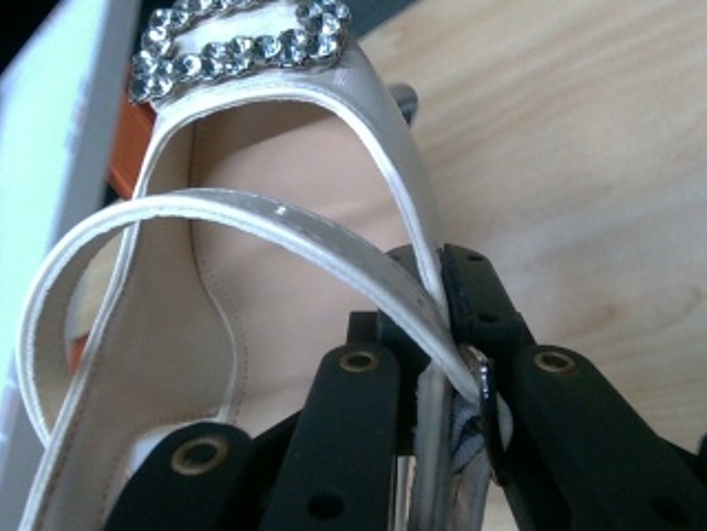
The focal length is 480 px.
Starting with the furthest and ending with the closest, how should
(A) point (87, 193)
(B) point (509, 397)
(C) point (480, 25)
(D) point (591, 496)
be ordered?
(C) point (480, 25) → (A) point (87, 193) → (B) point (509, 397) → (D) point (591, 496)

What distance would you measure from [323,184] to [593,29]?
7.69 inches

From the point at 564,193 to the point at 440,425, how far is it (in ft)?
0.634

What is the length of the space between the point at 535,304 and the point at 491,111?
11.9 centimetres

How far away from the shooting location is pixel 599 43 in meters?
0.243

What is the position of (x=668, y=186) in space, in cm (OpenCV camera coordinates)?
(13.9, -3.5, 20.3)

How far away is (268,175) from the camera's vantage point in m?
0.154

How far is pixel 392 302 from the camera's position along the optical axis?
78mm

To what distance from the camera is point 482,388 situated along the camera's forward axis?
0.074m

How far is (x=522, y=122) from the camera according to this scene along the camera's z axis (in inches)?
10.22

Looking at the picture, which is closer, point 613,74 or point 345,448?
point 345,448

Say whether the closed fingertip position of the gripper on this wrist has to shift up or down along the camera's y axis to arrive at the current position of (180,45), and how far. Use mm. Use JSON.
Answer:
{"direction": "up", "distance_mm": 53}

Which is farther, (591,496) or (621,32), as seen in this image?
(621,32)

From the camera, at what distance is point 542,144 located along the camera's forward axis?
0.816 ft

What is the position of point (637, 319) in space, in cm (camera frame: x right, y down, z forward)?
(12.1, 2.3, 19.7)

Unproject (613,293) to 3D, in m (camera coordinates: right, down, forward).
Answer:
(0.115, 0.012, 0.206)

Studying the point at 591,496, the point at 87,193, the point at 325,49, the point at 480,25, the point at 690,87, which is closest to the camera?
the point at 591,496

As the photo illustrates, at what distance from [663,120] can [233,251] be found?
0.201 meters

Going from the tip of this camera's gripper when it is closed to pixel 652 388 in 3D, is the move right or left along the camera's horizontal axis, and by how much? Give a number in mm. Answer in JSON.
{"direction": "right", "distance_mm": 106}

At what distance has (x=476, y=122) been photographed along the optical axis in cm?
28.0

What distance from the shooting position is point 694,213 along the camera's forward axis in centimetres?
19.4

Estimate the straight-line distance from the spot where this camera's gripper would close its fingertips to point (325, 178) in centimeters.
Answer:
5.6

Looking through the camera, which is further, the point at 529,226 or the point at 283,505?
the point at 529,226

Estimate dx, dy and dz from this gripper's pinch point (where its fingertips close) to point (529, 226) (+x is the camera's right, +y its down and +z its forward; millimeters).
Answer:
(75, -26, 129)

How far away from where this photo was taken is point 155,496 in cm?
5.3

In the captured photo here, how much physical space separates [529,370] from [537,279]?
173 millimetres

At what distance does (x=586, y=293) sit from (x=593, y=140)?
78 millimetres
